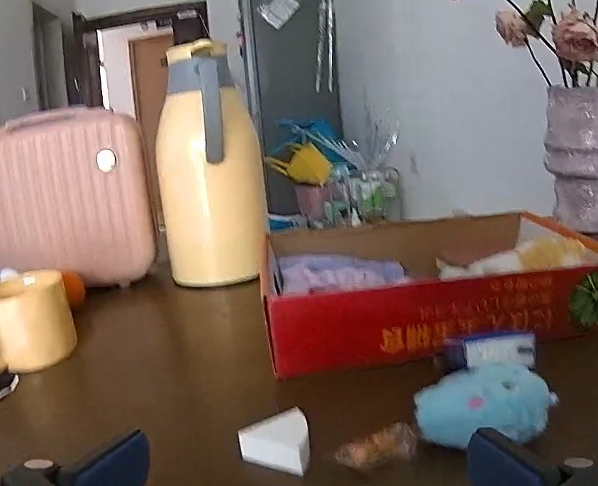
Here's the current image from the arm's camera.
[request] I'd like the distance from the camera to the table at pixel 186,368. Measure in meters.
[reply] 0.5 meters
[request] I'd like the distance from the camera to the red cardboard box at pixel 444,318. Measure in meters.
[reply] 0.4 meters
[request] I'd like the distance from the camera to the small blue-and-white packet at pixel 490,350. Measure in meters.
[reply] 0.3 meters
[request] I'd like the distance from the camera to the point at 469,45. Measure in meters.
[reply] 1.6 meters
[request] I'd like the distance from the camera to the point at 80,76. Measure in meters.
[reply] 4.1 meters
